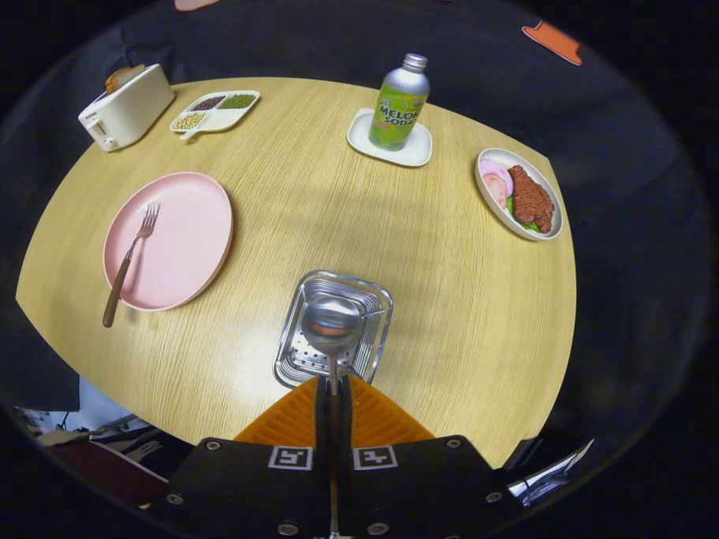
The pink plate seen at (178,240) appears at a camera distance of 27cm.
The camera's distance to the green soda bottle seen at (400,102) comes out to 26cm.
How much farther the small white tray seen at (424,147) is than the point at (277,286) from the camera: 10cm.
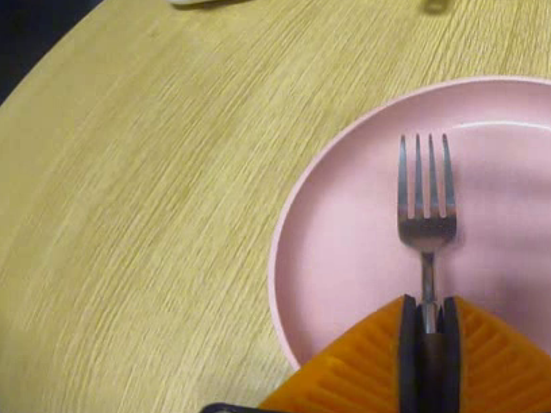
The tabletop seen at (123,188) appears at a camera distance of 27cm.
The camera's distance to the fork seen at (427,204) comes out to 19cm.
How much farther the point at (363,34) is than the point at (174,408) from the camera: 10cm.
